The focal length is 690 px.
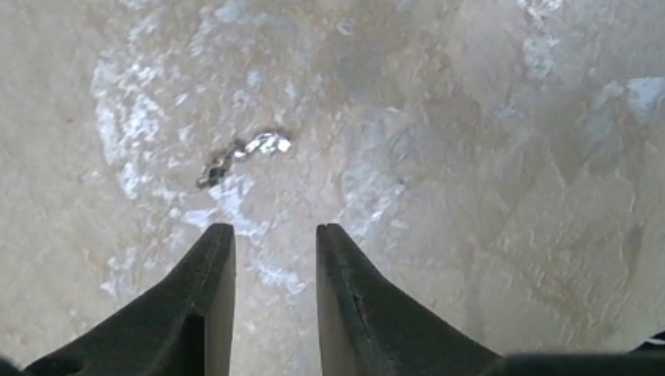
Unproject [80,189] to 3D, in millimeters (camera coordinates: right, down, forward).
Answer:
(-72, 0, 189)

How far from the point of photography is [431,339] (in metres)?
0.086

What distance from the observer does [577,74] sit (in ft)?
0.562

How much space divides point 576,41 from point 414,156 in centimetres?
4.8

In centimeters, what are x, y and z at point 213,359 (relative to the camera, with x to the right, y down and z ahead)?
(-1.8, 2.6, 10.3)

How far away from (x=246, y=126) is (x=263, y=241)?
0.036 meters

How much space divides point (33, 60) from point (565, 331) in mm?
168

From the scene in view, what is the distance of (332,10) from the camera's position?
16.5 centimetres

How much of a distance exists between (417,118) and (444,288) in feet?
0.176

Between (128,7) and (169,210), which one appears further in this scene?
(169,210)

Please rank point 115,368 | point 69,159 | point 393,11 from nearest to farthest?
point 115,368
point 393,11
point 69,159

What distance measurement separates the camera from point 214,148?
0.182 meters

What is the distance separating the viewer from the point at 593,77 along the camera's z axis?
172 mm

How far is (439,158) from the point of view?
0.599 feet

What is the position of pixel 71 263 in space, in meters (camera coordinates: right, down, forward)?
(-0.079, 0.023, 0.201)

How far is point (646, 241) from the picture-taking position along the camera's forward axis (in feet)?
0.633

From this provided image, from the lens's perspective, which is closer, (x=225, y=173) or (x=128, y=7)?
(x=128, y=7)

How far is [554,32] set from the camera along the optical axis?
6.56 inches

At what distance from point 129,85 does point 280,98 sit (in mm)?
40

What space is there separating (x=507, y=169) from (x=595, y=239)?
1.33 inches

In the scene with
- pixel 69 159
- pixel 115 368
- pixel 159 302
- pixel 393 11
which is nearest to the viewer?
pixel 115 368

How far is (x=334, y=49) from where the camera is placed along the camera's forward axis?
16.9 centimetres

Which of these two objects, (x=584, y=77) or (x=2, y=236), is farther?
(x=2, y=236)
